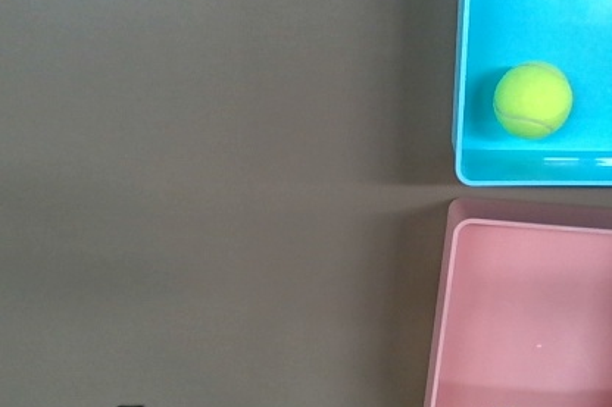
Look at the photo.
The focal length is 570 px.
To reach the tennis ball from the image centre, should the gripper move towards or away from the image's right edge? Format: JSON
=> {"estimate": "towards"}
To tow the pink-red bin at pixel (574, 344) toward the nearer side edge of the picture, do you pull it left? Format: JSON
=> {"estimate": "no"}
If this photo were flipped left-to-right, on which side would the tennis ball appear, left or right? Format: JSON
=> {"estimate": "left"}
